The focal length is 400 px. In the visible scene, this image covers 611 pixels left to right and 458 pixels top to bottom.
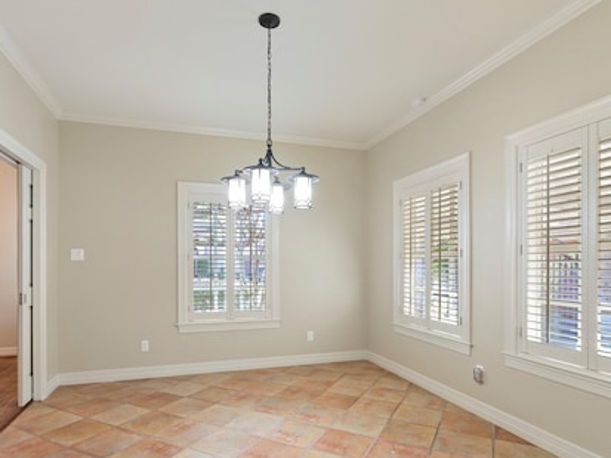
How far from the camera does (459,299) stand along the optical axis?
11.9 feet

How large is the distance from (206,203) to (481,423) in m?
3.56

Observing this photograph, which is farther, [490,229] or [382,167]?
[382,167]

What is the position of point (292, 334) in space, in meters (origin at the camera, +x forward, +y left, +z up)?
(4.96, 0.17, -1.35)

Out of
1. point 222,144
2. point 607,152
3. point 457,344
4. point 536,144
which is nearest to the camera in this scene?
point 607,152

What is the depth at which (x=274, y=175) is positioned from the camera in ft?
8.77

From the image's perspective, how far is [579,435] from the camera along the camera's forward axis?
98.8 inches

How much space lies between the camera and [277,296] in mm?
4904

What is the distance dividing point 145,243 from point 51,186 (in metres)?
1.06

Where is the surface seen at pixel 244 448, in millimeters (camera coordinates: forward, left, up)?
(2726, 433, -1562)

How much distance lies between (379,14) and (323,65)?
0.73 meters

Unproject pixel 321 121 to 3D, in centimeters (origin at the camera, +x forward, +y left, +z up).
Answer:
(461, -18, 119)

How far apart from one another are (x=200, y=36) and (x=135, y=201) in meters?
2.22

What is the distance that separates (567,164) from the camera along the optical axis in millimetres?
2708

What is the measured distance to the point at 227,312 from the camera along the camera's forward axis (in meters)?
4.69

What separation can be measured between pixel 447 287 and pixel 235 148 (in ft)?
9.41

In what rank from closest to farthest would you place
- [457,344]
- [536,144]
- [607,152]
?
[607,152], [536,144], [457,344]

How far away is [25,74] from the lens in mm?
3306

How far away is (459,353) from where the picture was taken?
3604 mm

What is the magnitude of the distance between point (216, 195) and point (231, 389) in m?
2.20

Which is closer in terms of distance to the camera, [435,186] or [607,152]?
[607,152]

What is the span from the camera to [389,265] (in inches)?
190

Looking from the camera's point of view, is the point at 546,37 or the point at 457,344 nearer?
the point at 546,37
